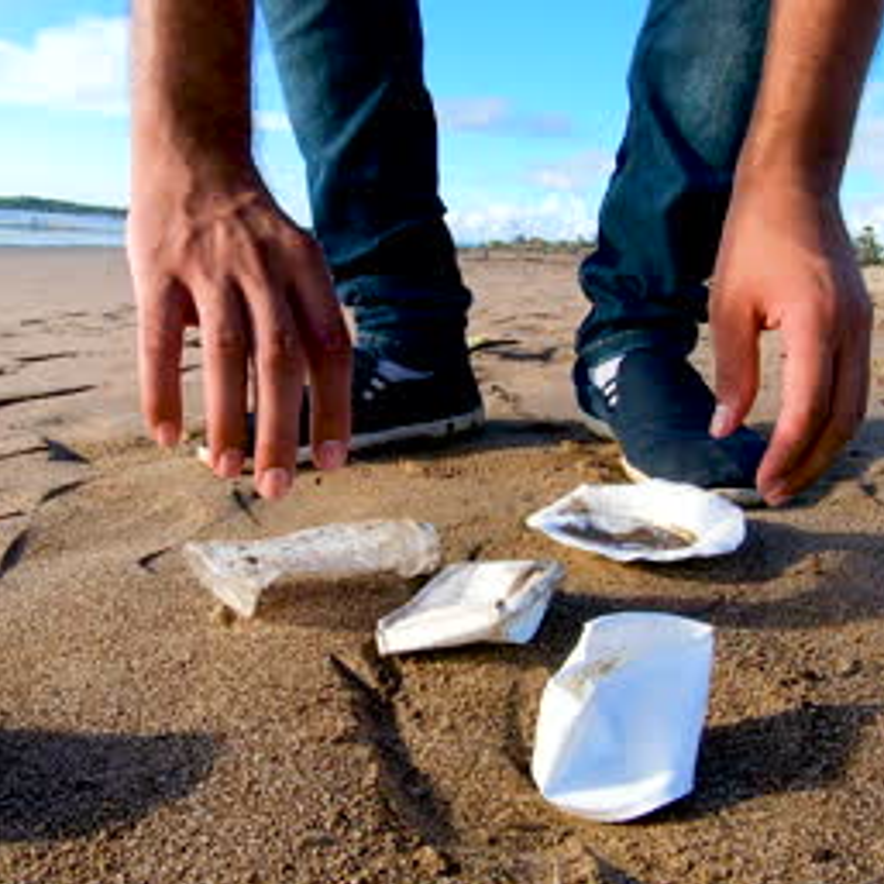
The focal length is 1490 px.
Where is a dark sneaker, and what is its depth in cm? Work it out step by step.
Position in the image: (397, 404)
Endpoints: (201, 448), (479, 390)
Apparent size = sqrt((479 - 201)**2 + (448 - 390)**2) = 284 px
Physical size ~ 23.1 cm
Distance from the camera = focal length * physical size / apparent size = 1490 * 23.1 / 284 = 121.2 cm
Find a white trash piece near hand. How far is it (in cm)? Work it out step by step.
Position in the image: (314, 558)
Endpoints: (194, 572), (438, 541)
Apparent size = sqrt((438 - 194)**2 + (572 - 541)**2) = 246 px
Physical size ~ 13.9 cm
Distance from the camera = focal length * physical size / apparent size = 1490 * 13.9 / 246 = 84.2 cm
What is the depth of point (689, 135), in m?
1.206
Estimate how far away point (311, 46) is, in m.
1.227
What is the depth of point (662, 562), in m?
0.870
